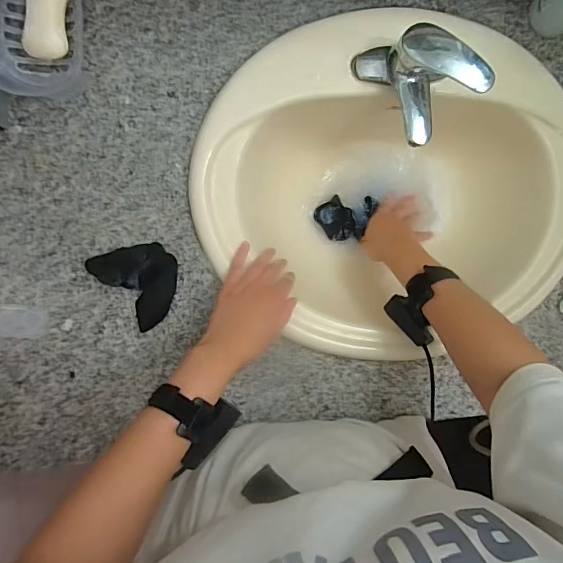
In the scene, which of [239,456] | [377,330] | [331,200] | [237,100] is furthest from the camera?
[331,200]

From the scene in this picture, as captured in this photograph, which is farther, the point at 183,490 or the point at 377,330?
the point at 377,330

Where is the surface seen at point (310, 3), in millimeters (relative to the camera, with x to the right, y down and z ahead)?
(37, -354, 489)

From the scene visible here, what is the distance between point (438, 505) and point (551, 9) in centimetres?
57.0

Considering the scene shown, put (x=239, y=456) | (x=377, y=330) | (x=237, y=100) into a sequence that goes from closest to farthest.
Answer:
(x=239, y=456) < (x=237, y=100) < (x=377, y=330)

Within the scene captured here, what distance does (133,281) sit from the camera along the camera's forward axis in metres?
0.51

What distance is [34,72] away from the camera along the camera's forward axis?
0.48m

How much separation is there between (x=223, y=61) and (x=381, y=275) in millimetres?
385

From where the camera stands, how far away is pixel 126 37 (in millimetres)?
494

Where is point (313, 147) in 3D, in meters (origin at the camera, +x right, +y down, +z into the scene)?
(0.049, -0.201, 0.593)

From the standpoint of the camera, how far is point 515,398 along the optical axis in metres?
0.33

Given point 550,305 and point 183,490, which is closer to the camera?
point 183,490

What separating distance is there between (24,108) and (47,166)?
0.07 meters

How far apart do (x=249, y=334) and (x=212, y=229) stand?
0.14 metres

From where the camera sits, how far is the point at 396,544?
0.834 ft

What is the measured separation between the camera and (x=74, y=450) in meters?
0.56

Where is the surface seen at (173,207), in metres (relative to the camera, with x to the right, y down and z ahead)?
(-0.132, -0.095, 0.526)

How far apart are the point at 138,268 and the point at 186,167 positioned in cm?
13.5

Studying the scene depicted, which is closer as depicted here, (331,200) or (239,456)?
(239,456)

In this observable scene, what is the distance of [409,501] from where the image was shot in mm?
303

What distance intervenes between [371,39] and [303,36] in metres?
0.09

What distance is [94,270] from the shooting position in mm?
499

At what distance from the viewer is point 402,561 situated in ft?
0.79
